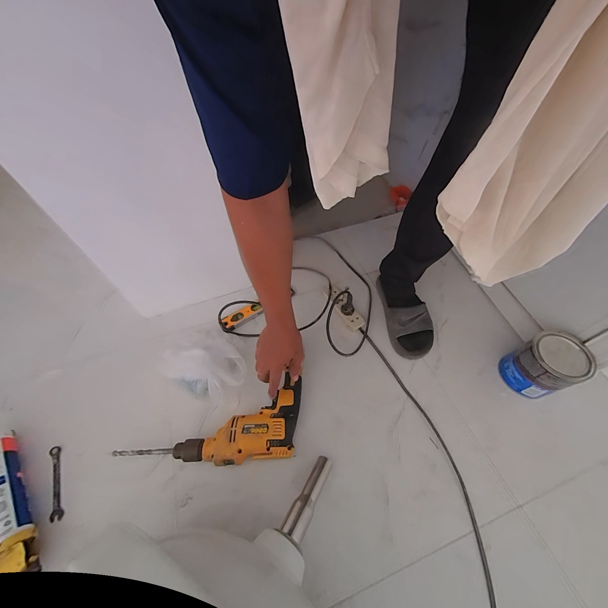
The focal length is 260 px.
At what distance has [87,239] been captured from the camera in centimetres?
50.6

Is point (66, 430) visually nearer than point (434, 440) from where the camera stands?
No

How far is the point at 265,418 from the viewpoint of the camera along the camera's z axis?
21.06 inches

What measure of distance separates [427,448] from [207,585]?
0.44 m

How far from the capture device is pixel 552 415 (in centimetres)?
59.0

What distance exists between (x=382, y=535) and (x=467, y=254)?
0.54 meters

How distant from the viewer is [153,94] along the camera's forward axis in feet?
1.73

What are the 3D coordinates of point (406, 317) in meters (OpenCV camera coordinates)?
(0.253, 0.034, 0.656)

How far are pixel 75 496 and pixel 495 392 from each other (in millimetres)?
932

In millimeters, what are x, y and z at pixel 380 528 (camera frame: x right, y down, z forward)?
(140, 410, 484)

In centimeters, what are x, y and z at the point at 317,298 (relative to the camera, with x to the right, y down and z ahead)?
(4.0, -1.7, 78.7)

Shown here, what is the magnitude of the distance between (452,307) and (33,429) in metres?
1.09

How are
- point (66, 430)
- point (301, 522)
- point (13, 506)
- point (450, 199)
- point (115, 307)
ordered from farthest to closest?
point (115, 307), point (66, 430), point (13, 506), point (301, 522), point (450, 199)

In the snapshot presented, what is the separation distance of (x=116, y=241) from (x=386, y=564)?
802 mm

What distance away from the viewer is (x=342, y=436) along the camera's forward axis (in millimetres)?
562

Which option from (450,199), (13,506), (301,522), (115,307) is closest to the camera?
(450,199)

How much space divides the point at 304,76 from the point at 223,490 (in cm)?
64.6

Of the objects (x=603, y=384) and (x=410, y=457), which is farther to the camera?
(x=603, y=384)

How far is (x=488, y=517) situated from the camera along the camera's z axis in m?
0.48

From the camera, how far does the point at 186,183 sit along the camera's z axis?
2.155 feet

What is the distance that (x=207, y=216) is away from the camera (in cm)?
72.8

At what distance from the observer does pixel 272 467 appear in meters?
0.55

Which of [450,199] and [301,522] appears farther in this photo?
[301,522]
